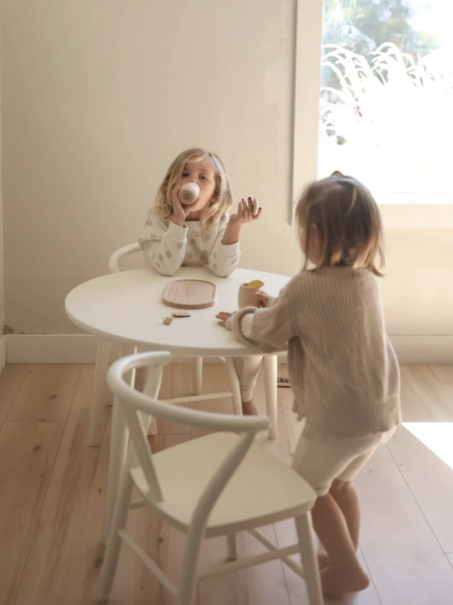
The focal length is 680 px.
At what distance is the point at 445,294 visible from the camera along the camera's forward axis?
3.09m

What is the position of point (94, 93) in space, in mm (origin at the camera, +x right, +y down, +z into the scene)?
(-528, -836, 2744)

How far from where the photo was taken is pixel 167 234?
2.08m

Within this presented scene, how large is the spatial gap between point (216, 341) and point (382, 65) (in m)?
1.89

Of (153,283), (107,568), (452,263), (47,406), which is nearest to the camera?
(107,568)

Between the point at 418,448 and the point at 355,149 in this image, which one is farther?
the point at 355,149

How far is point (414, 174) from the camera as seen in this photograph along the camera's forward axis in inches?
120

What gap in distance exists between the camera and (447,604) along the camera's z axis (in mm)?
1604

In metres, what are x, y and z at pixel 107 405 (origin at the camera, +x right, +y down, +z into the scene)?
(-0.46, 0.40, 2.64)

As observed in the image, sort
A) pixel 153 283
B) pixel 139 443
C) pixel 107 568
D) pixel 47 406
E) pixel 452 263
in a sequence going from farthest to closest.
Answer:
pixel 452 263, pixel 47 406, pixel 153 283, pixel 107 568, pixel 139 443

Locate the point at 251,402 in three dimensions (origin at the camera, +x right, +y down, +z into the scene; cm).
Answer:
(9, 35, 240)

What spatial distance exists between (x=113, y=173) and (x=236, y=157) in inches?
20.1

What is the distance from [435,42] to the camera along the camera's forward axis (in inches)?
115

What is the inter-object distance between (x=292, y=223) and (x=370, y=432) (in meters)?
1.63

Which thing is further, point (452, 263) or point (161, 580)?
point (452, 263)

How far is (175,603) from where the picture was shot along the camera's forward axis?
4.85ft

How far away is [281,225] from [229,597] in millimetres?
1680

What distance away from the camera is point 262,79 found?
2.76 metres

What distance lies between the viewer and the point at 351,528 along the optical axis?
5.33 ft

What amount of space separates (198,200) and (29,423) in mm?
1012

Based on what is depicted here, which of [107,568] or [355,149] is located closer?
[107,568]

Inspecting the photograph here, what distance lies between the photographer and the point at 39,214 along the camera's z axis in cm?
286

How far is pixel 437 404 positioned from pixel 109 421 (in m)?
1.29
